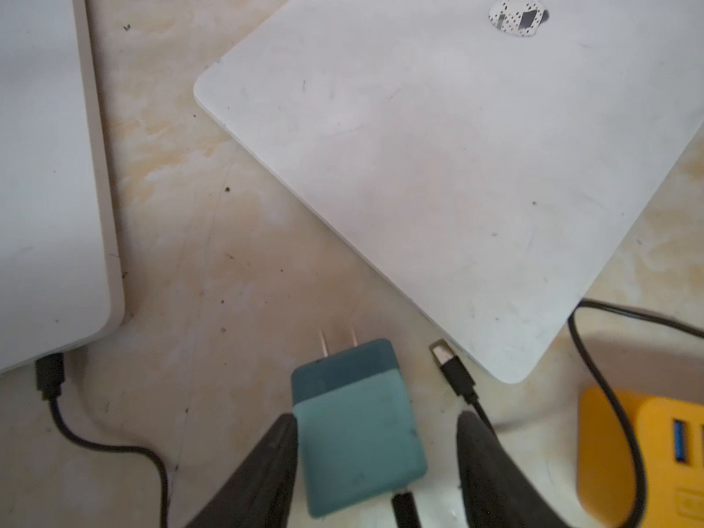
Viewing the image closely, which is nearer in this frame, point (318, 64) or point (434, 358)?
point (434, 358)

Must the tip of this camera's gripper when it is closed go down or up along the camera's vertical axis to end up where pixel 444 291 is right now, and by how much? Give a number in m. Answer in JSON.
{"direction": "up", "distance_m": 0.038}

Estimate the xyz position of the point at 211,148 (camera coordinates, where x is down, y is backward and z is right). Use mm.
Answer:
(-59, -166, -76)

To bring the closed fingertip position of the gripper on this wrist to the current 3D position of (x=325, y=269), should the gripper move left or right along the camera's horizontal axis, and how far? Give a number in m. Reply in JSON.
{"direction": "left", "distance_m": 0.020}

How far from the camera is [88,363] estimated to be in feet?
0.478

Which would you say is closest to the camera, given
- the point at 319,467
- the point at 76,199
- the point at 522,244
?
the point at 319,467

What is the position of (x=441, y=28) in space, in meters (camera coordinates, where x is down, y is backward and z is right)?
(-0.119, -0.156, 0.049)

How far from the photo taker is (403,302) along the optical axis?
138 mm

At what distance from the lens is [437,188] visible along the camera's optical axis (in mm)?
136

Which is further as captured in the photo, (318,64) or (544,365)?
(318,64)

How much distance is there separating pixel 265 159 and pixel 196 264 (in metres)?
0.059

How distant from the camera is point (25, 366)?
0.148m

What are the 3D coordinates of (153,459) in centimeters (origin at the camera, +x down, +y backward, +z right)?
(7.7, -13.2, -8.3)

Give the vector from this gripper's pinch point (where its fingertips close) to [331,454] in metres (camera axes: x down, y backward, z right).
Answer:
(0.007, 0.000, -0.013)

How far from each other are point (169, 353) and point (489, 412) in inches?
5.76

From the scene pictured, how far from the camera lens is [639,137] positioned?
131 mm

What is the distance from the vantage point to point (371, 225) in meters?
0.136

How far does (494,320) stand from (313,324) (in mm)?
80

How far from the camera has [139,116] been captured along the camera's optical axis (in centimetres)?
17.5

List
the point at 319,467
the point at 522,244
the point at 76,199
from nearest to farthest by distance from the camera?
the point at 319,467 < the point at 522,244 < the point at 76,199

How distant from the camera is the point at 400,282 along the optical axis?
0.129 meters

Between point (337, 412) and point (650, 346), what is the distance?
141mm

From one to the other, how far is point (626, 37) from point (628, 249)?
10.6cm

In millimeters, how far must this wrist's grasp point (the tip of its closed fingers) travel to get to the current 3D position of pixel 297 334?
58

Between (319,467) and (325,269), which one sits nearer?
(319,467)

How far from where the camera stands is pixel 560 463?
117mm

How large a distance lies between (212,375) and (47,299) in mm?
77
